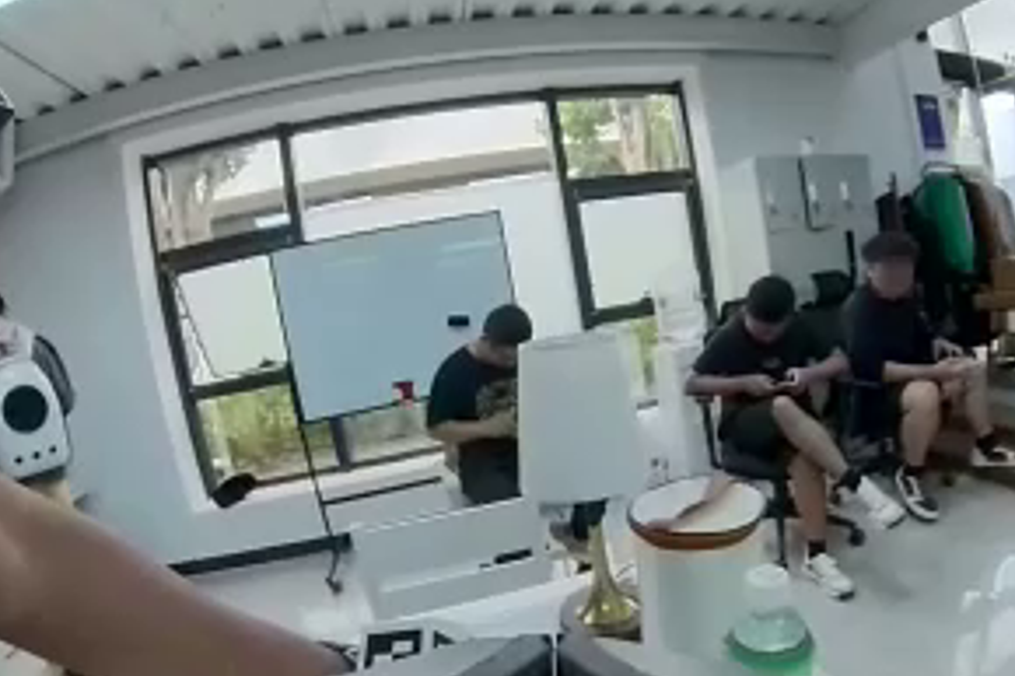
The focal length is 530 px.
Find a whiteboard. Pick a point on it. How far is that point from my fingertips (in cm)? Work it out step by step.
Where the fingertips would meet: at (515, 628), depth ~ 10.7 cm
Whiteboard: at (372, 302), depth ~ 258.8 cm
Forward = object depth - fingertip depth = 258.8 - 10.7 = 248.1 cm
Right of the fingertips ~ -88.0 cm
Down from the fingertips ~ -43.6 cm
Distance = sqrt(forward**2 + right**2 + down**2) = sqrt(248.1**2 + (-88.0)**2 + (-43.6)**2) = 266.8 cm
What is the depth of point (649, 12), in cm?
290.1
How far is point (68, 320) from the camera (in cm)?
251.8
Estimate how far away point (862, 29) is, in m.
2.99
